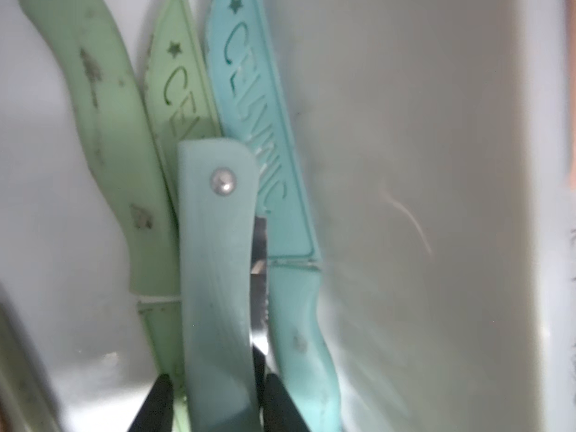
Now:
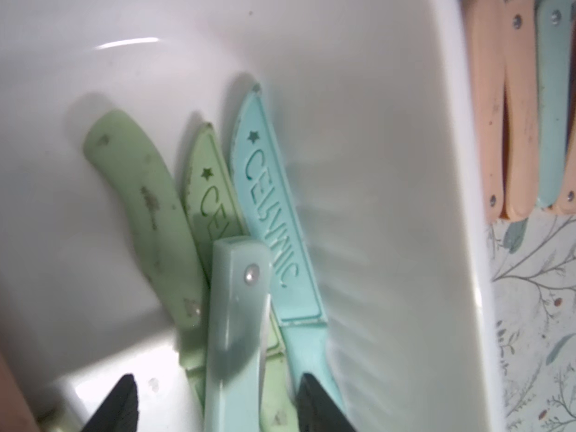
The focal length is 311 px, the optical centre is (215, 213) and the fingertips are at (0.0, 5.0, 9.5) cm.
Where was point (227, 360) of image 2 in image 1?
[194, 289]
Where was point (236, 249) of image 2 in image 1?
[200, 146]
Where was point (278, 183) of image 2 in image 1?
[265, 71]
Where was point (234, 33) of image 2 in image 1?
out of view
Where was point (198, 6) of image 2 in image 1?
out of view
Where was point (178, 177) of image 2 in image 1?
[141, 56]
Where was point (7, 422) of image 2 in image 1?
out of view
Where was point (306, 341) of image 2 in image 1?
[292, 286]
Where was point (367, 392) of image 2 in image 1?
[376, 379]
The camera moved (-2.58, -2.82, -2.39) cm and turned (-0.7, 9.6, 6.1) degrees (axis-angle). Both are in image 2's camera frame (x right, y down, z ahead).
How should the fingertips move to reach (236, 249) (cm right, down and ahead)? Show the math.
Same point in image 1: (200, 146)
Lens distortion: small
Corrected for the turn = (200, 146) rotated by (0.7, -9.6, -6.1) degrees = (139, 145)
Shift in y = 145 - 249 = -104 px
Pixels from centre = 145 - 213 = -68 px
Depth = (focal length * move down - pixels from centre * move ahead) / shift = (311 * (-2.82) - (-68) * (-2.39)) / (-104) = (-877.02 - 162.52) / (-104) = -1039.54 / (-104) = 10.0 cm
Right of the camera = (x - centre x) * depth / focal length = (236 - 215) * 10.0 / 311 = 0.7 cm
Down from the camera = (y - centre y) * depth / focal length = (249 - 213) * 10.0 / 311 = 1.2 cm
Offset = (right, down, depth) - fingertips = (0.7, 1.2, 10.0) - (0.0, 5.0, 9.5) = (0.7, -3.8, 0.5) cm
Between the fingers? no
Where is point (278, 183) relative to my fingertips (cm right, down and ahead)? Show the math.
Same point in image 1: (265, 71)
Lens distortion: small
Corrected for the turn = (265, 71) rotated by (0.7, -9.6, -6.1) degrees = (197, 66)
Shift in y = 66 - 183 = -117 px
Pixels from centre = 66 - 213 = -147 px
Depth = (focal length * move down - pixels from centre * move ahead) / shift = (311 * (-2.82) - (-147) * (-2.39)) / (-117) = (-877.02 - 351.33) / (-117) = -1228.35 / (-117) = 10.5 cm
Right of the camera = (x - centre x) * depth / focal length = (278 - 215) * 10.5 / 311 = 2.1 cm
Down from the camera = (y - centre y) * depth / focal length = (183 - 213) * 10.5 / 311 = -1.0 cm
Offset = (right, down, depth) - fingertips = (2.1, -1.0, 10.5) - (0.0, 5.0, 9.5) = (2.1, -6.0, 1.0) cm
Between the fingers? no
